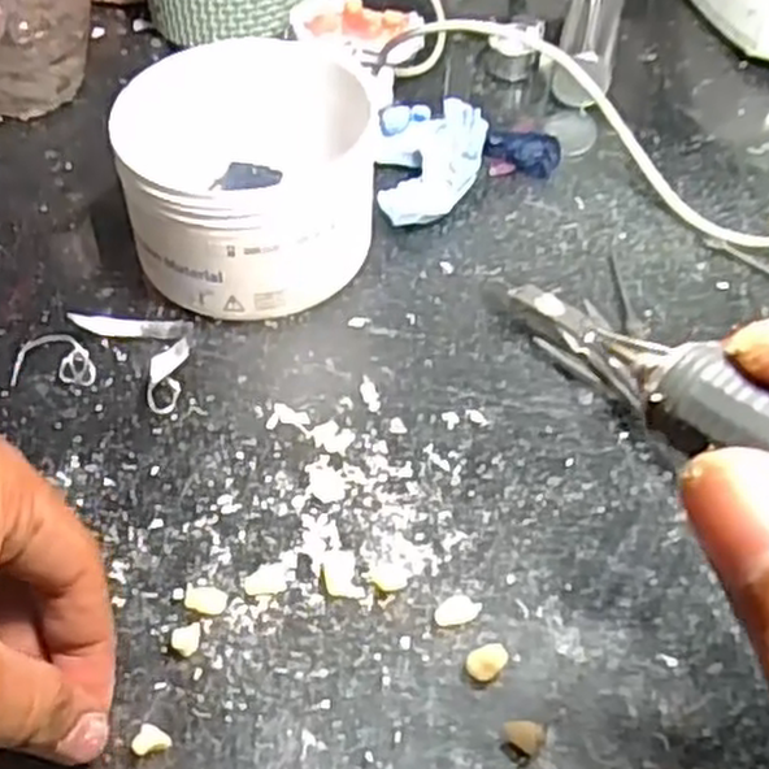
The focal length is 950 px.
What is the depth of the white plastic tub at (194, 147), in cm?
35.1
